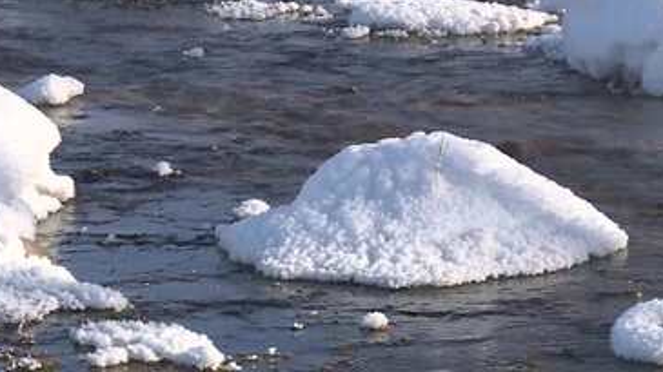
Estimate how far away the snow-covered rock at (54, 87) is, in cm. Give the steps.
Edges: (17, 90), (85, 89)
Real span ≈ 38.5 cm
Span in pixels = √((85 - 17)² + (90 - 89)²) = 68 px
Focal length ≈ 2000 px
Distance = focal length × real span / span in pixels = 2000 × 38.5 / 68 = 1132.4 cm
